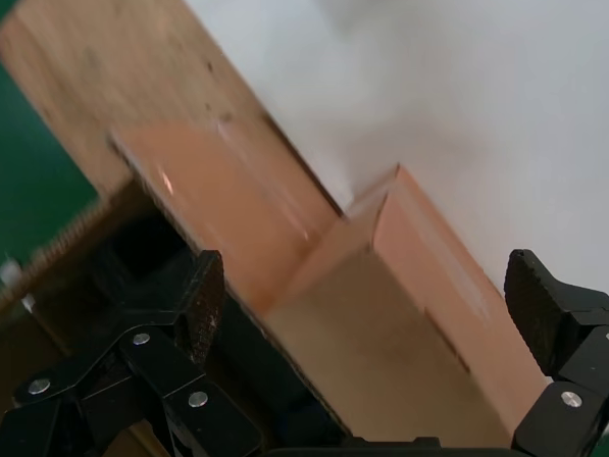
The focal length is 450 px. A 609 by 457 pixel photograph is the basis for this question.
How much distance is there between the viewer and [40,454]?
78 mm

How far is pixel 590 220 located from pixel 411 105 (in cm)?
18.2

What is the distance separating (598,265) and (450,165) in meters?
0.161

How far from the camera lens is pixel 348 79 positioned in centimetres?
36.1

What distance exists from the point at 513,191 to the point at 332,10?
0.685ft

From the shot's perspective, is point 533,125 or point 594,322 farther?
point 533,125

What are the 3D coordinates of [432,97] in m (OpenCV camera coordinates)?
(0.103, -0.106, 0.355)

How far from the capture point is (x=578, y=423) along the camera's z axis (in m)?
0.074

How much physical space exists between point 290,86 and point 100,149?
18.5cm

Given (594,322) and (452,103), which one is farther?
(452,103)

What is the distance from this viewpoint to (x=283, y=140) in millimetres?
387

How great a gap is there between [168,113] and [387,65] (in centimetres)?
19.0

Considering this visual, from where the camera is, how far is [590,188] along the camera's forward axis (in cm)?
35.5

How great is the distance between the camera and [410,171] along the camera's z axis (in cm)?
37.6

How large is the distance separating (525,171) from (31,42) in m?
0.433

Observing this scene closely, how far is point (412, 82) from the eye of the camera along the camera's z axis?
1.161 ft

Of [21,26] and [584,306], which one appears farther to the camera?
[21,26]

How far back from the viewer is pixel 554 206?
365mm

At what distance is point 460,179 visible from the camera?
1.218 ft

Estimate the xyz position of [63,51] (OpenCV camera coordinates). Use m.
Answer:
(-0.204, -0.151, 0.391)

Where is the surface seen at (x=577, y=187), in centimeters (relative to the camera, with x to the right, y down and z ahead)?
(22.8, -3.5, 35.7)
